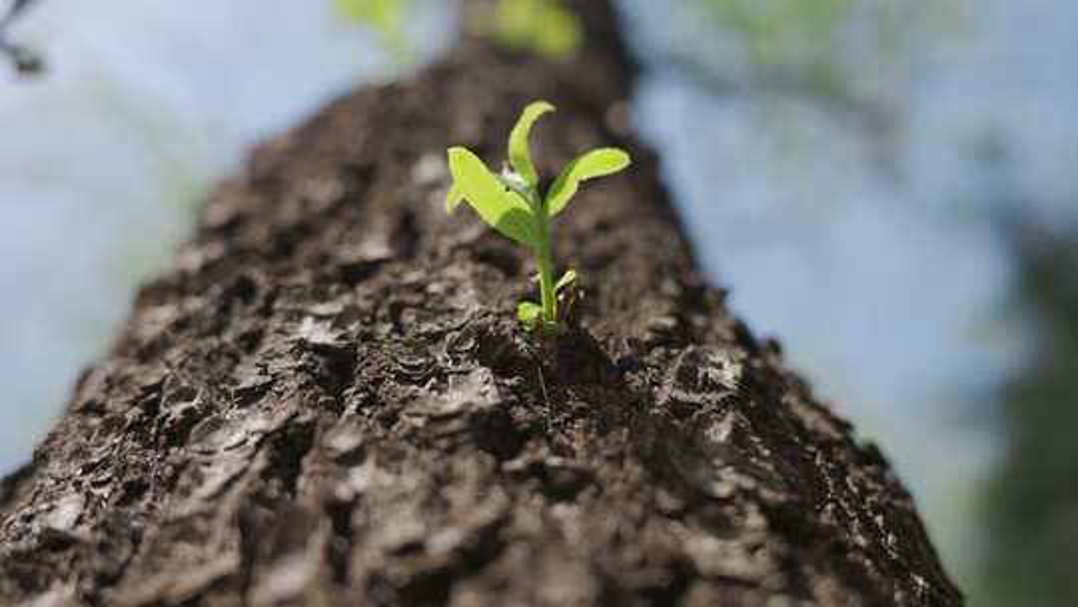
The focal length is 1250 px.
Measure the width of the green sprout near (530,206) from the image. In cm, please. Roughly is fine.
4
Give me the longest visible dimension of the green leaf near (490,198). In cm, please. Roughly is fine.
3
distance from camera to the green leaf near (490,198) in cm? Roughly is fine.
27
